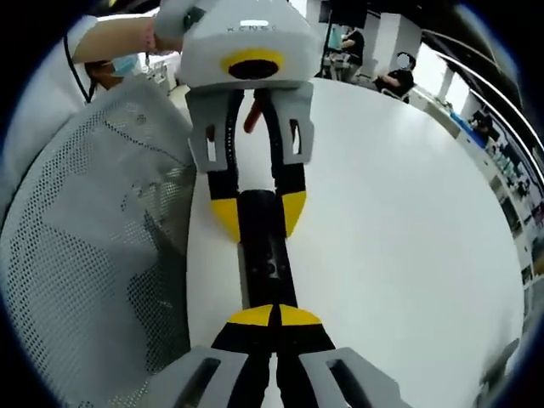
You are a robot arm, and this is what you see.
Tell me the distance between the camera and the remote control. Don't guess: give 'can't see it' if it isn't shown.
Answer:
0.146 m.
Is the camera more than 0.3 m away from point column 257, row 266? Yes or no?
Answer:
No.
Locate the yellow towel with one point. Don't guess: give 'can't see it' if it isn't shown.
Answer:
can't see it
